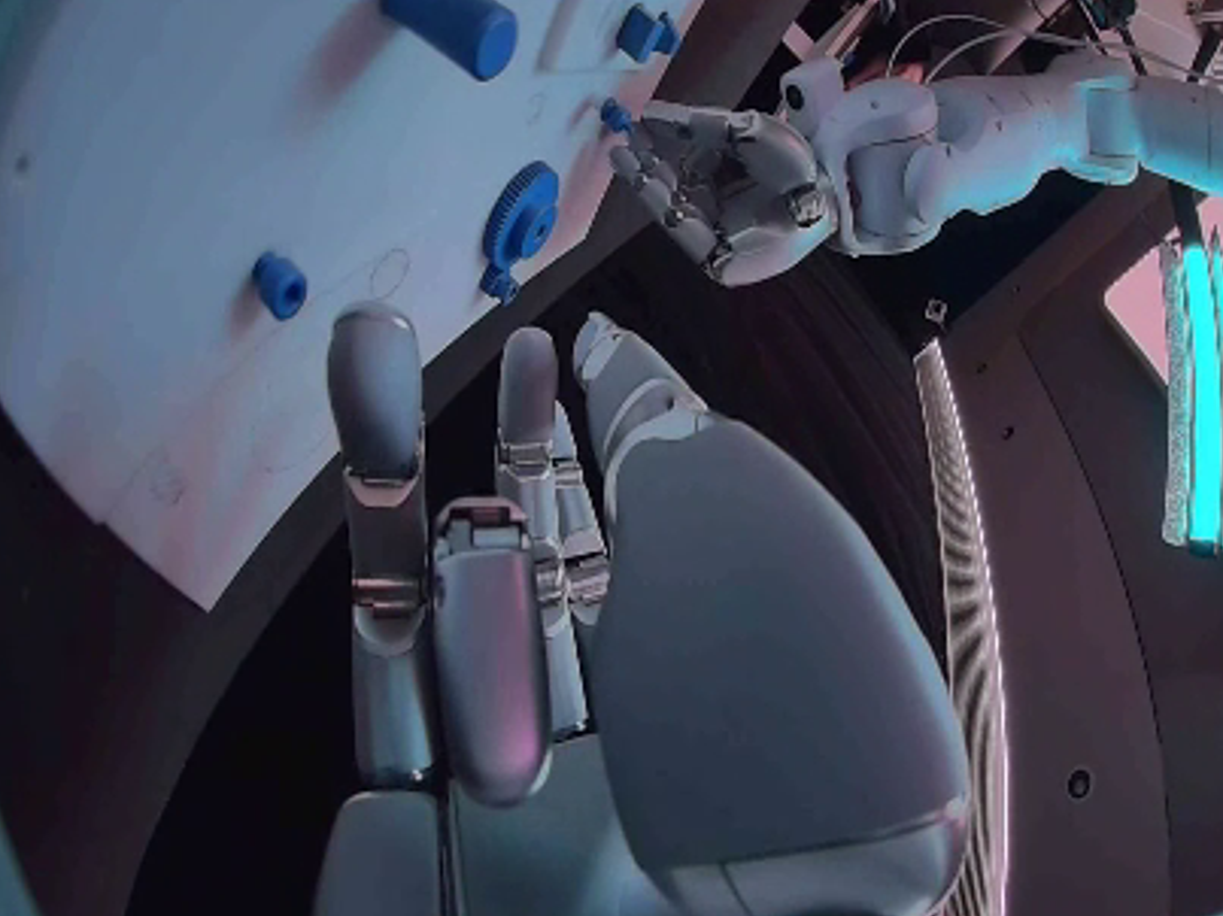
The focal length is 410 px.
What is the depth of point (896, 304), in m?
2.609
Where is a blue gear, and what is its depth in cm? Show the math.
Pixel: (523, 216)
Edge pixels: (482, 286), (550, 171)
Size in pixels = √((550 - 482)² + (286 - 171)²) = 134 px
Physical size ≈ 7.4 cm
Distance = focal length · physical size / size in pixels = 410 · 7.4 / 134 = 22.6 cm
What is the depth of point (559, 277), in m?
0.436
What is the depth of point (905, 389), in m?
2.300
